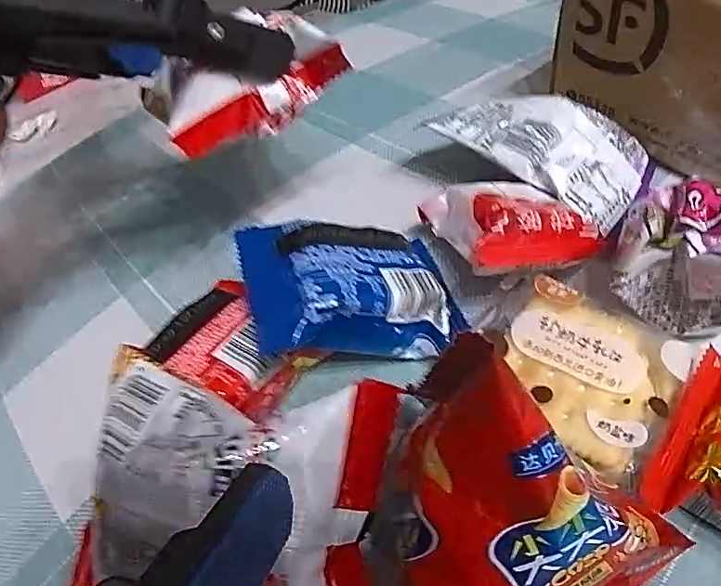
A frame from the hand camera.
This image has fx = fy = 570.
Say the depth of the red pouch near column 517, row 528.
Looks like 4.1 inches.
Tell me how far into the scene the point at column 569, row 65 sits, measured from the camera.
It's roughly 10.6 inches from the lens.
Compare the depth of the point at column 696, row 273 and the point at column 533, row 208. Which is farther?
The point at column 533, row 208 is further.
Depth estimate for the point at column 237, row 75, please.
About 7.7 inches.
Tell me which of the point at column 124, row 176 and the point at column 242, row 347 sits nearer to the lens.
The point at column 242, row 347 is nearer.
Can you tell how far the point at column 213, row 61 is from the camera?
That's 7.5 inches.
